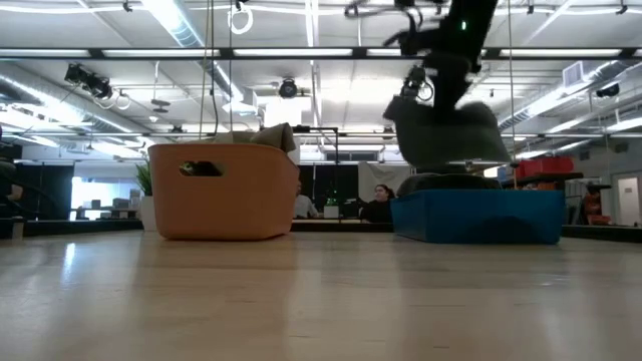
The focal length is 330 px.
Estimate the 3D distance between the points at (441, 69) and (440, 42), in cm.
7.4
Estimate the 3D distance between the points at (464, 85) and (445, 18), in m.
0.092
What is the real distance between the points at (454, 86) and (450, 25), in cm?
8.0
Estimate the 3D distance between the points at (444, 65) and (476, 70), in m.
0.151
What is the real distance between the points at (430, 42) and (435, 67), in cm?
7.9
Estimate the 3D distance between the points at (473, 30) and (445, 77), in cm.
6.5
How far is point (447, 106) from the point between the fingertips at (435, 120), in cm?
3.1
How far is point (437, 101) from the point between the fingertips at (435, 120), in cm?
3.2
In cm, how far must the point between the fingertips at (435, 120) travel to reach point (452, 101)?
4.1
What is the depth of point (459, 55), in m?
0.380
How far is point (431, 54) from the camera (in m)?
0.393
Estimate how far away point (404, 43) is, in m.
0.450
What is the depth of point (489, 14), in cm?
41.9
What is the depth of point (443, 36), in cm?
43.8
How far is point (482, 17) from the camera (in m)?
0.416
